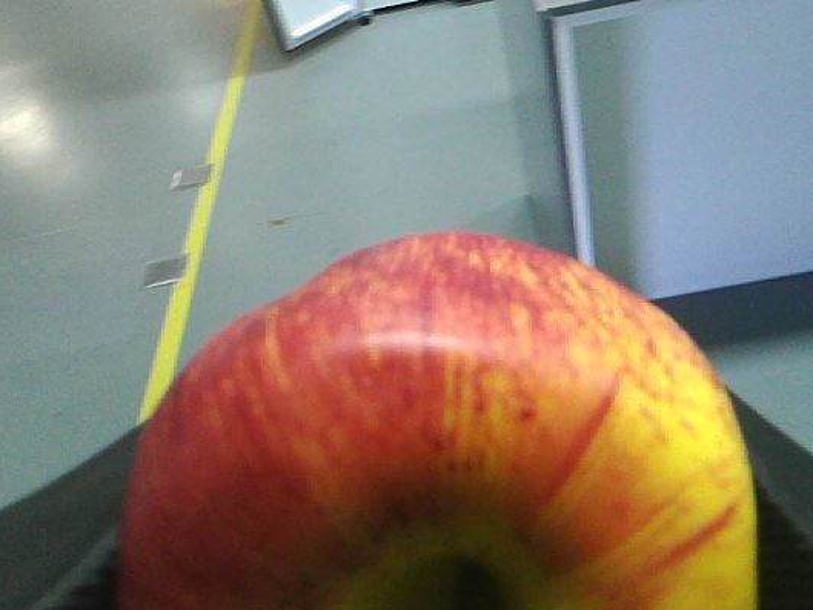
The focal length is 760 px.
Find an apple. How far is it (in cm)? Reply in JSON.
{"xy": [460, 426], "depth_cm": 7.5}
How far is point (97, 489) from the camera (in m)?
0.087
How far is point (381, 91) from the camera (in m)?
2.721
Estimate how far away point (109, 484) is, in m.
0.087
